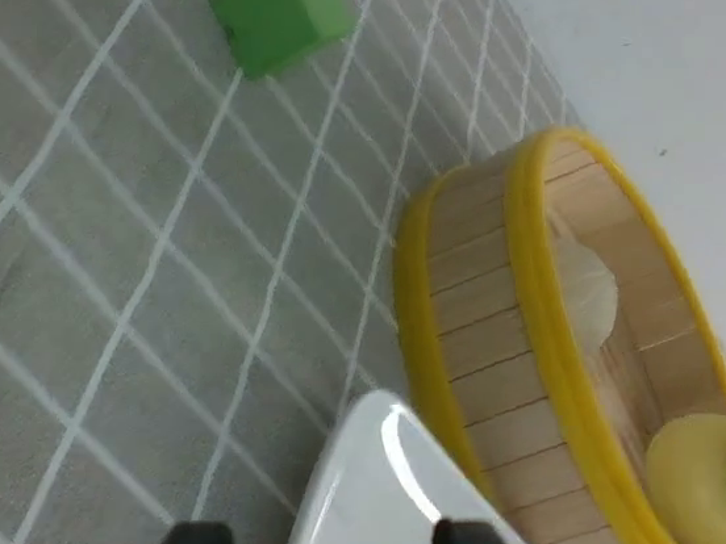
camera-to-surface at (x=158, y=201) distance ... 354 millimetres
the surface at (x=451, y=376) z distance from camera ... 459 millimetres
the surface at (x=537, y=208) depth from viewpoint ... 466 millimetres
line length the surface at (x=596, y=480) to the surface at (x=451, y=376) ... 66 millimetres
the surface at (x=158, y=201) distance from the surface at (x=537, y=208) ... 171 millimetres
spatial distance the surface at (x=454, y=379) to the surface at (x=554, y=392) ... 38 millimetres
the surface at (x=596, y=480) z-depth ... 451 millimetres
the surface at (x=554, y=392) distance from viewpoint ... 446 millimetres
